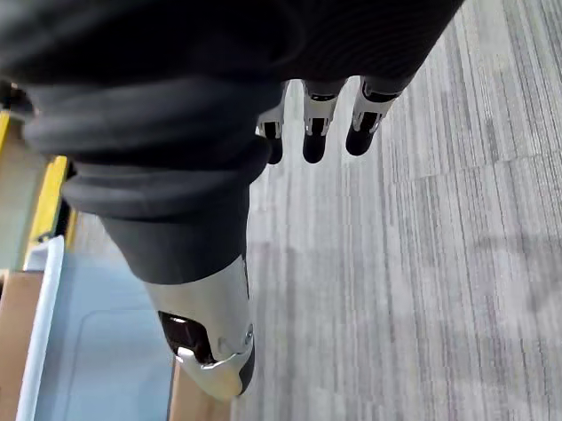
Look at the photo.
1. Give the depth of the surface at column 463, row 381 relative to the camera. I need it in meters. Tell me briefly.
In camera coordinates, the surface at column 463, row 381 has a depth of 0.445 m.
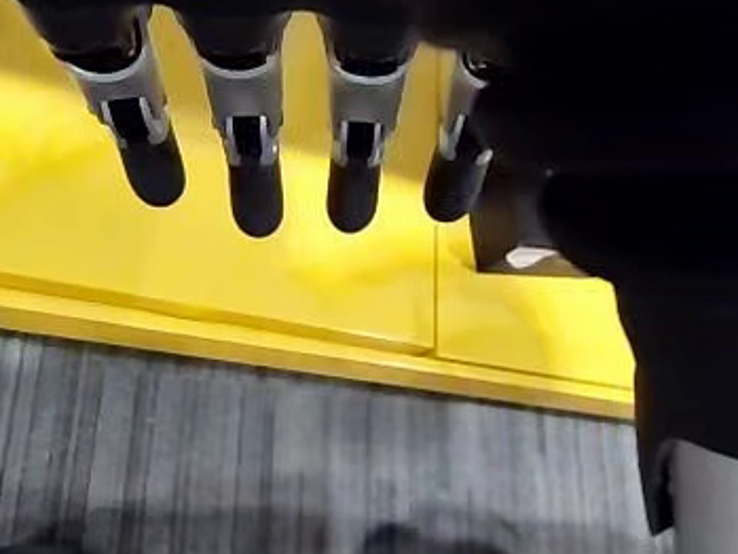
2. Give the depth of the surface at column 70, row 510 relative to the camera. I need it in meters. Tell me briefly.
In camera coordinates, the surface at column 70, row 510 has a depth of 0.488 m.
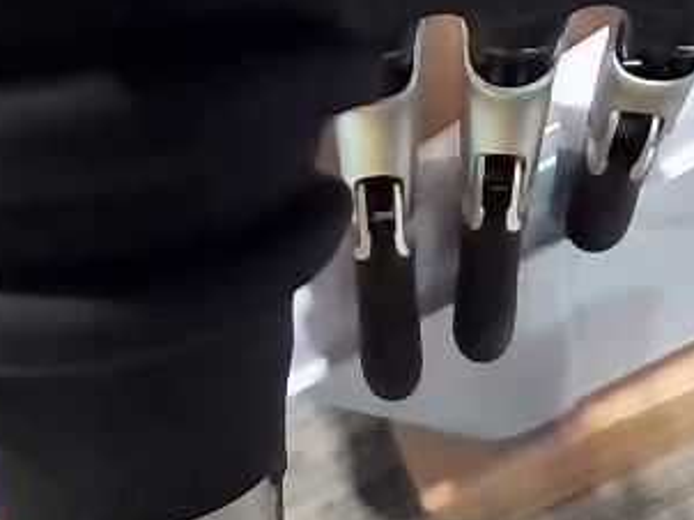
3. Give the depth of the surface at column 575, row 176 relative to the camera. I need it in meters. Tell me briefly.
In camera coordinates, the surface at column 575, row 176 has a depth of 0.141 m.
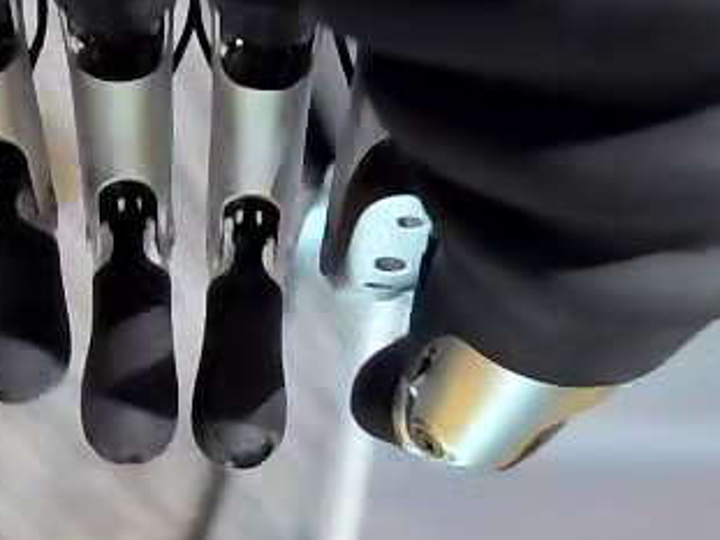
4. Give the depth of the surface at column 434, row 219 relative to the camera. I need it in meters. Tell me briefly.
In camera coordinates, the surface at column 434, row 219 has a depth of 0.091 m.
